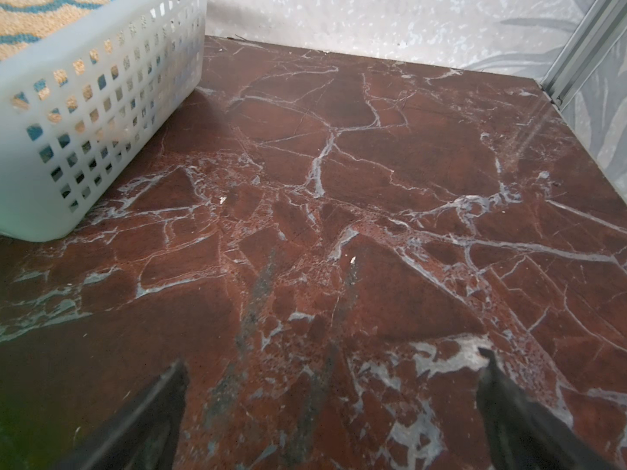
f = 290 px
What's the planar correction from the current tool axis to the white plastic basket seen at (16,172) in centimeters? -> 14.5 cm to the left, 4.1 cm up.
I'd like the distance from the camera to the white plastic basket. Give it in centimeters. -> 13.8 cm.
